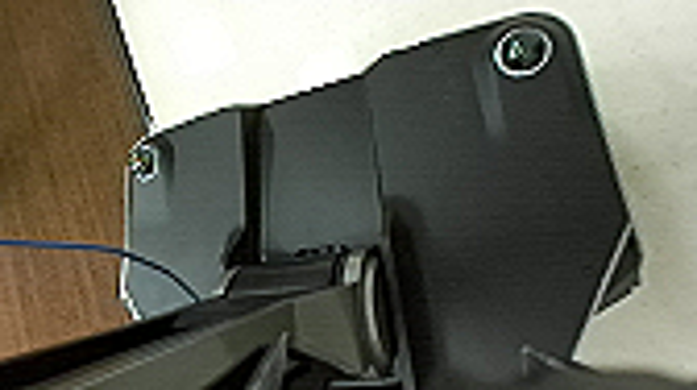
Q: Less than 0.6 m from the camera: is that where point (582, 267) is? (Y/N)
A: Y
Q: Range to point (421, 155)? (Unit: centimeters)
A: 41.8 cm
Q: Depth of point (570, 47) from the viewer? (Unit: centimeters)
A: 37.8 cm
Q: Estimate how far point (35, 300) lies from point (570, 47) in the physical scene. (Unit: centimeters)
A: 122.2 cm
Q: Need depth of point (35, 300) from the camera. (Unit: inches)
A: 36.8 in
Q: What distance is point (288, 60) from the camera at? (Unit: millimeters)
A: 810 mm
